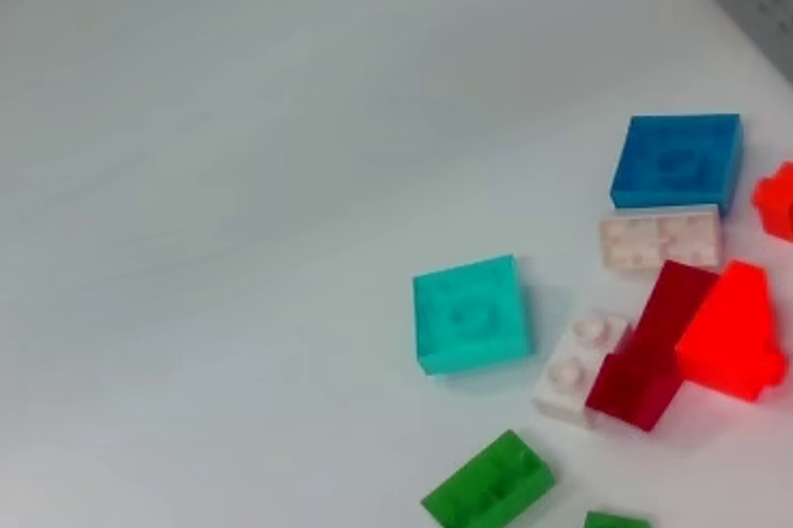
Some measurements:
Query: If the image were spun a whole turn in its own plane, would the blue block located at x=675, y=159 lie to the right or left of the teal block located at x=471, y=314?
Result: right
Query: If the arm picks up the blue block located at x=675, y=159 and sets it down on the teal block located at x=471, y=314, is its sideways motion in the image leftward?
Result: yes
